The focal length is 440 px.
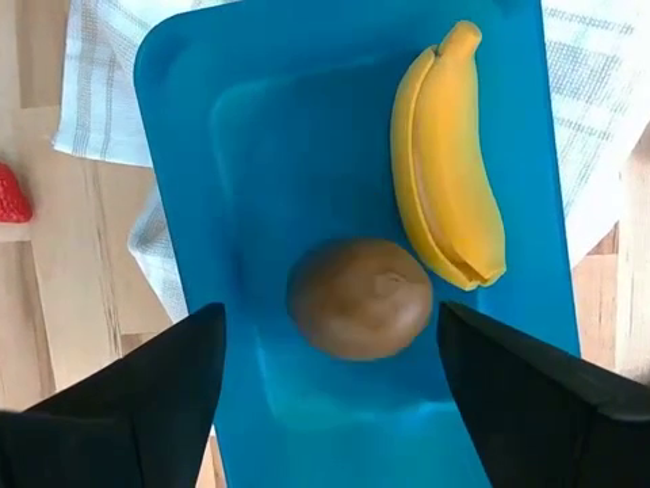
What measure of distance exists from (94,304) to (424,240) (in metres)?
0.18

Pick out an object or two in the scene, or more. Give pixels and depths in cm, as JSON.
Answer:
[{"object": "yellow banana", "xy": [450, 163], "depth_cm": 17.0}, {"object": "brown round fruit", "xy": [362, 298], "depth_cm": 15.1}]

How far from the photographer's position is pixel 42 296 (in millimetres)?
232

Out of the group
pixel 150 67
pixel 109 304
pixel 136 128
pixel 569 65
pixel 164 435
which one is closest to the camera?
pixel 164 435

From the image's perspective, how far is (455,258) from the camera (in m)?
0.17

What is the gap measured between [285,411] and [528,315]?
0.12m

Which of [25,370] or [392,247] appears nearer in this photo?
[392,247]

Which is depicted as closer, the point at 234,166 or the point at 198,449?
the point at 198,449

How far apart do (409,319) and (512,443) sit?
78 millimetres

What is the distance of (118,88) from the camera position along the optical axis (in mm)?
207

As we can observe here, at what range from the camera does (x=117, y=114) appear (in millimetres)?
210

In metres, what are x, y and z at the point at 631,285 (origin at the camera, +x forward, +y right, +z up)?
(0.232, 0.155, -0.021)

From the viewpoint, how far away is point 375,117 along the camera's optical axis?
203 mm

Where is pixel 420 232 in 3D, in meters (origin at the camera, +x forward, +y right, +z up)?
(0.183, 0.039, 0.005)

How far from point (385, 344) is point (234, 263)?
8.5 centimetres

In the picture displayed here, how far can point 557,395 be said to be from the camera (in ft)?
0.22

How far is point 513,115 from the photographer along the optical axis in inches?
6.23

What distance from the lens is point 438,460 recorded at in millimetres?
187
